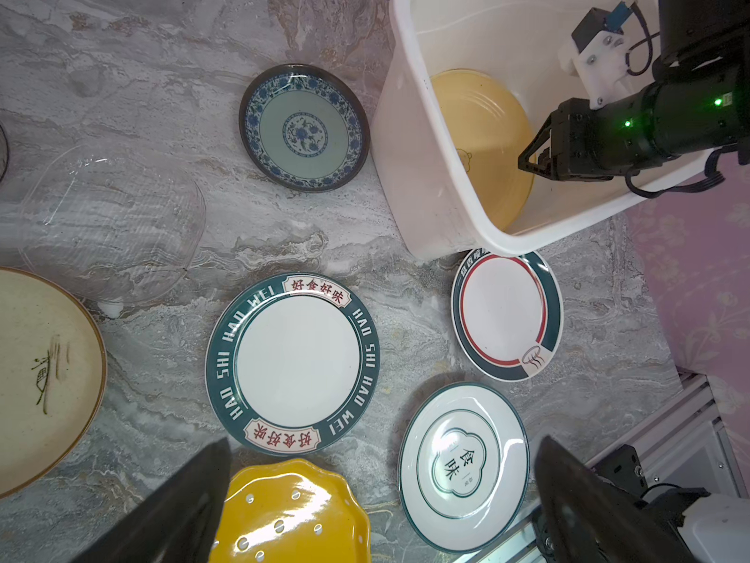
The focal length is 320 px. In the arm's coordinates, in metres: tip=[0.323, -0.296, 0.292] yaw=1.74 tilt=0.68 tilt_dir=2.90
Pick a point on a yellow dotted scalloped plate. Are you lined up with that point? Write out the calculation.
Yellow dotted scalloped plate: pixel (293, 514)
Spot straight below the gripper: (302, 363)
Error right in the image ~ -0.003 m
Error up in the image ~ -0.144 m
Image right, in the arm's axes = (cos(yaw), sin(yaw)) = (cos(1.74), sin(1.74)) = (-0.168, 0.986)
Image up, in the arm's axes = (-sin(yaw), cos(yaw)) = (-0.986, -0.168)
Move = error right * image right + error up * image up = -0.003 * (-0.168, 0.986) + (-0.144) * (-0.986, -0.168) = (0.142, 0.021) m
Target = tip + move = (0.323, -0.296) + (0.142, 0.021) = (0.465, -0.275) m
Distance to move = sqrt(0.142**2 + 0.021**2) = 0.144 m
Lined up (within 0.02 m)? 0.144 >= 0.02, so no
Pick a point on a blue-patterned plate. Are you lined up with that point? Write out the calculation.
Blue-patterned plate: pixel (303, 120)
Spot straight below the gripper: (302, 363)
Error right in the image ~ -0.009 m
Error up in the image ~ 0.273 m
Image right, in the arm's axes = (cos(yaw), sin(yaw)) = (cos(1.74), sin(1.74)) = (-0.168, 0.986)
Image up, in the arm's axes = (-sin(yaw), cos(yaw)) = (-0.986, -0.168)
Move = error right * image right + error up * image up = -0.009 * (-0.168, 0.986) + 0.273 * (-0.986, -0.168) = (-0.268, -0.055) m
Target = tip + move = (0.323, -0.296) + (-0.268, -0.055) = (0.055, -0.351) m
Distance to move = sqrt((-0.268)**2 + (-0.055)**2) = 0.274 m
Lined up (within 0.02 m)? 0.274 >= 0.02, so no
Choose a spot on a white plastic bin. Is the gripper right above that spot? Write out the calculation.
White plastic bin: pixel (499, 38)
Spot straight below the gripper: (302, 363)
Error right in the image ~ 0.200 m
Error up in the image ~ 0.344 m
Image right, in the arm's axes = (cos(yaw), sin(yaw)) = (cos(1.74), sin(1.74)) = (-0.168, 0.986)
Image up, in the arm's axes = (-sin(yaw), cos(yaw)) = (-0.986, -0.168)
Move = error right * image right + error up * image up = 0.200 * (-0.168, 0.986) + 0.344 * (-0.986, -0.168) = (-0.373, 0.139) m
Target = tip + move = (0.323, -0.296) + (-0.373, 0.139) = (-0.050, -0.157) m
Distance to move = sqrt((-0.373)**2 + 0.139**2) = 0.398 m
Lined up (within 0.02 m)? 0.398 >= 0.02, so no
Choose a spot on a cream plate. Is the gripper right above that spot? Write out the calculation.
Cream plate: pixel (18, 341)
Spot straight below the gripper: (302, 363)
Error right in the image ~ -0.248 m
Error up in the image ~ 0.025 m
Image right, in the arm's axes = (cos(yaw), sin(yaw)) = (cos(1.74), sin(1.74)) = (-0.168, 0.986)
Image up, in the arm's axes = (-sin(yaw), cos(yaw)) = (-0.986, -0.168)
Move = error right * image right + error up * image up = -0.248 * (-0.168, 0.986) + 0.025 * (-0.986, -0.168) = (0.017, -0.249) m
Target = tip + move = (0.323, -0.296) + (0.017, -0.249) = (0.340, -0.545) m
Distance to move = sqrt(0.017**2 + (-0.249)**2) = 0.250 m
Lined up (within 0.02 m)? 0.250 >= 0.02, so no
